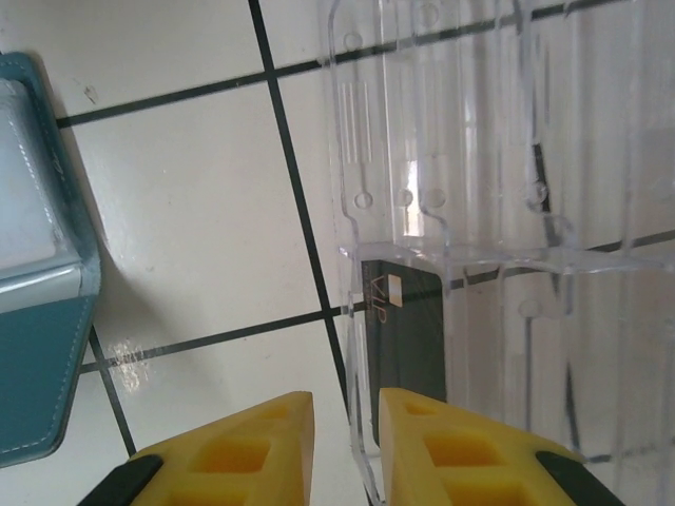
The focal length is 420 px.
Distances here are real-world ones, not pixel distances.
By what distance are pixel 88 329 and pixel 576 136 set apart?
20.5cm

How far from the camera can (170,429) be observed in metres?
0.18

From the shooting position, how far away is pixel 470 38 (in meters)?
0.16

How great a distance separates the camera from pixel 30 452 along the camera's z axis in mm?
122

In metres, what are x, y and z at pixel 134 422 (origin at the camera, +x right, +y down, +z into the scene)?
(-0.090, 0.073, 0.184)

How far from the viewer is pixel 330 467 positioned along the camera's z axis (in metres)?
0.19

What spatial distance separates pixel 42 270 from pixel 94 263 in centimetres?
1.8

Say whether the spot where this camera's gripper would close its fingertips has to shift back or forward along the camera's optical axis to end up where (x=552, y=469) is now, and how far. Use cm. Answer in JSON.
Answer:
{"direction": "back", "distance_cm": 3.6}

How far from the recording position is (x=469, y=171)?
0.562 feet

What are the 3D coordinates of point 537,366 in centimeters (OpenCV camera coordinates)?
(9.0, 4.9, 18.6)

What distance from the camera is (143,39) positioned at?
0.522 feet

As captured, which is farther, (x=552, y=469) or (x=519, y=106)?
(x=519, y=106)

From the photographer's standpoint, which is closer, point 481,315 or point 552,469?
point 552,469

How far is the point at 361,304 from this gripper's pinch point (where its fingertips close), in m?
0.09

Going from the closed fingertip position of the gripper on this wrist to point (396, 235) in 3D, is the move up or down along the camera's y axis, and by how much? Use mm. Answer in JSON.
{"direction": "up", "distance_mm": 44}

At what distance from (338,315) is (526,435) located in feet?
0.38

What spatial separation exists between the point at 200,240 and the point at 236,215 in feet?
0.06

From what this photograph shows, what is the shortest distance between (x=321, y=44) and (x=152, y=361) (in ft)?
0.49

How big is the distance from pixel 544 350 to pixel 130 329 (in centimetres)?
18.2

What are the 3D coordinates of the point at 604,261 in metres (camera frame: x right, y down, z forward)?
(0.116, 0.002, 0.180)

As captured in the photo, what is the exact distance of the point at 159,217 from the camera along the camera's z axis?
170 millimetres

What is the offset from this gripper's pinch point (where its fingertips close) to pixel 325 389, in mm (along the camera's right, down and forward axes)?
(-7, 24, 92)

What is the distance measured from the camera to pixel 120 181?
167 millimetres

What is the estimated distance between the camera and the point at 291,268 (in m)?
0.18
